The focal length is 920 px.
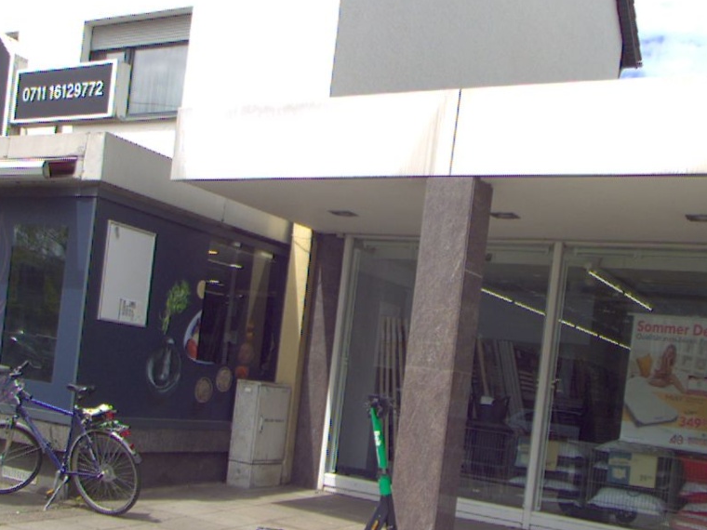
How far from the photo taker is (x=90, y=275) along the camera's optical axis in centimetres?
810

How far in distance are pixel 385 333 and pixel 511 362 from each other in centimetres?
172

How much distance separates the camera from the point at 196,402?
937 centimetres

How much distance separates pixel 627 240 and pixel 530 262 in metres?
1.45

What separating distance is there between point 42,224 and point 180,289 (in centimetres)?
145

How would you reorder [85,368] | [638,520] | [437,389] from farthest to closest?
[638,520]
[85,368]
[437,389]

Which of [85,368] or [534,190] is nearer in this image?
[534,190]

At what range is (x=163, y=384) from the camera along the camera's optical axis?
8.91 meters

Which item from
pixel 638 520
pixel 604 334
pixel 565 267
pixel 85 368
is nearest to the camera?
pixel 85 368

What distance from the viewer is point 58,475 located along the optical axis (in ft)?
24.9

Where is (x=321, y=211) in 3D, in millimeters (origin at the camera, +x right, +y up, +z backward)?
(-323, 492, -9139)

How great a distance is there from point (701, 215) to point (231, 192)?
409 cm

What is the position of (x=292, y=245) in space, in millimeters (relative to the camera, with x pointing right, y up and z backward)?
(-700, 194, -10596)

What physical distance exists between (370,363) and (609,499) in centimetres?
321

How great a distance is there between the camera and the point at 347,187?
7868 millimetres

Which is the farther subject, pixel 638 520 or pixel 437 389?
pixel 638 520

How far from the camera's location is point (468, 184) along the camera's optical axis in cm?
690

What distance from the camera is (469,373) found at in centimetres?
696

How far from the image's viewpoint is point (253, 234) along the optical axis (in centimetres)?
1011

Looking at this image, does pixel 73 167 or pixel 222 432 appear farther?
pixel 222 432

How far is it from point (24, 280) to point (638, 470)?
609cm

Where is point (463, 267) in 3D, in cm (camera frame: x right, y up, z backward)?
(81, -3, -683)

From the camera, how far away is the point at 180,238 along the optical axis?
9162mm
